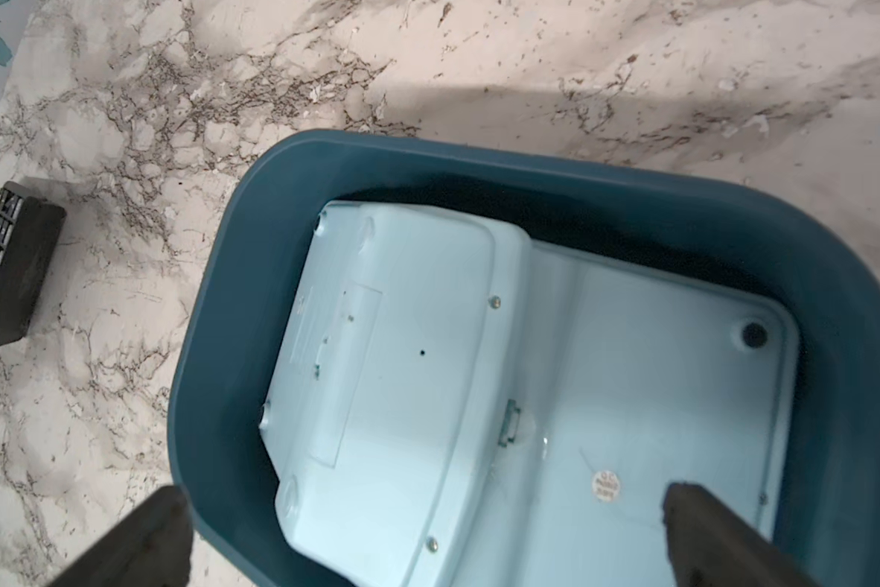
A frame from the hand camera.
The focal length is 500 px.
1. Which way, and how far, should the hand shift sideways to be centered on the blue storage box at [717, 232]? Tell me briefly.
9.6 centimeters right.
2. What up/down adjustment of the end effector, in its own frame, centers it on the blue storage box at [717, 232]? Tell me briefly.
Target offset 1.6 centimeters up.
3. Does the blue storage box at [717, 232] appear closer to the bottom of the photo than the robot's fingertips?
No.
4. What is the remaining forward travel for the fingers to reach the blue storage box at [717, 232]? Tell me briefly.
8.3 centimeters or so.
